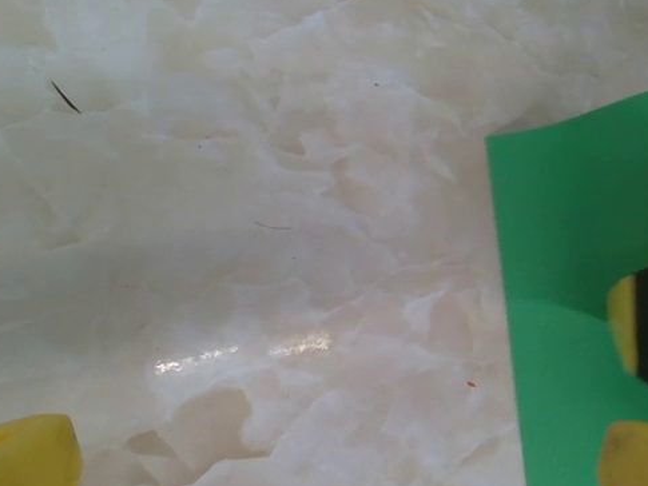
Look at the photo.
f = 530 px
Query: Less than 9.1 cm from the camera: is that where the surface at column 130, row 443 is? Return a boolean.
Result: false
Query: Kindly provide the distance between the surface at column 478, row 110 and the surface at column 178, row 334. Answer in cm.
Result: 16.5
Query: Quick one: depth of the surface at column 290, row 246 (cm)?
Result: 19.5
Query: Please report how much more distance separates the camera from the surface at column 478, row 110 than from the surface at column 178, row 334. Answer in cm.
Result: 6.7
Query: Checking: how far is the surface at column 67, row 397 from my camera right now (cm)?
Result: 15.9
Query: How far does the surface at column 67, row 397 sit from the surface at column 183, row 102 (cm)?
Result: 10.6
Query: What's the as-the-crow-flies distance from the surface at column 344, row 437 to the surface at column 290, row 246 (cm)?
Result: 7.2
